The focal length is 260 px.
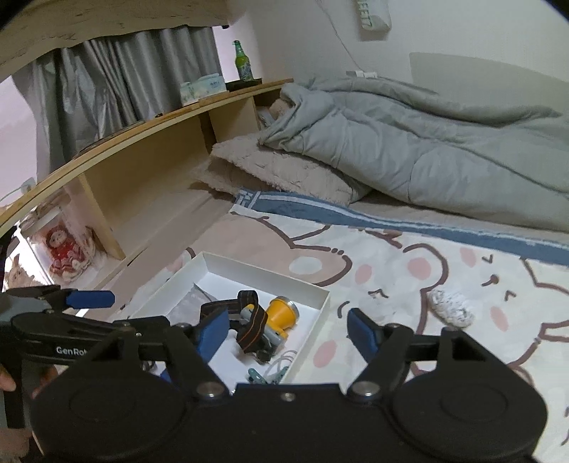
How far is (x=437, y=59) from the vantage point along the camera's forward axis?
0.740 meters

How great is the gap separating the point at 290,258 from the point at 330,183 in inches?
9.60

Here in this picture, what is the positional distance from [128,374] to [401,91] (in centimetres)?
95.2

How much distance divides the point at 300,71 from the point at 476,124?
824 mm

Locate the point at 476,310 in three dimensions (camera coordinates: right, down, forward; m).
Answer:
(0.301, 0.101, 0.344)

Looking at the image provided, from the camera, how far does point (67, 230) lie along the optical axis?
20.80 inches

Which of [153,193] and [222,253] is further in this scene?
[153,193]

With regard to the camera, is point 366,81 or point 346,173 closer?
point 346,173

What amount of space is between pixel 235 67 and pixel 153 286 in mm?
1141

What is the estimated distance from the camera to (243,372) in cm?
34.7

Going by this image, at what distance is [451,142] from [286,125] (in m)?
0.463

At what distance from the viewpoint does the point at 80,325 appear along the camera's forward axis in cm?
12.6

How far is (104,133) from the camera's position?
0.697m

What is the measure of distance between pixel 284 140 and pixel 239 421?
66.2cm

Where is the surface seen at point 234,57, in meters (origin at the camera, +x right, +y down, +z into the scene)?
(-0.277, -0.947, 1.051)

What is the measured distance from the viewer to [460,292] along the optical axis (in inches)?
14.83

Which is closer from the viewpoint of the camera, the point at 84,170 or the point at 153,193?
the point at 84,170

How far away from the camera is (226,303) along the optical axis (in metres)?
0.403

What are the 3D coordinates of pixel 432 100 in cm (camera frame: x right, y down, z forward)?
(46.9, -48.6, 68.4)

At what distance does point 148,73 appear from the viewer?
764mm

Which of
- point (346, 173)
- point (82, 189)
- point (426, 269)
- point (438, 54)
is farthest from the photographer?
point (438, 54)

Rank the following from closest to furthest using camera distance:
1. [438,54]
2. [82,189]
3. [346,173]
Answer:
[82,189] < [346,173] < [438,54]

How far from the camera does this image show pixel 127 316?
16.47 inches
